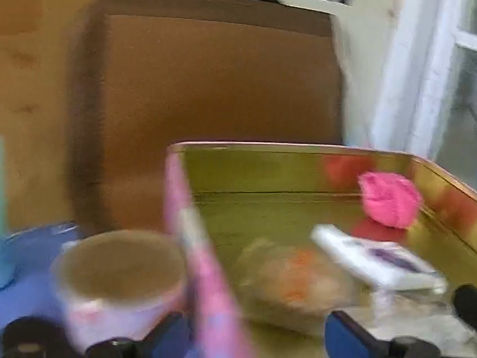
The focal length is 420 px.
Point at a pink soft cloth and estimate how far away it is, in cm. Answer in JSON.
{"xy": [390, 198], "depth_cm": 43.3}
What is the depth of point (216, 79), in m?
0.448
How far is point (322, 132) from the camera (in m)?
0.568
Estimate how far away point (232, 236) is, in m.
0.386
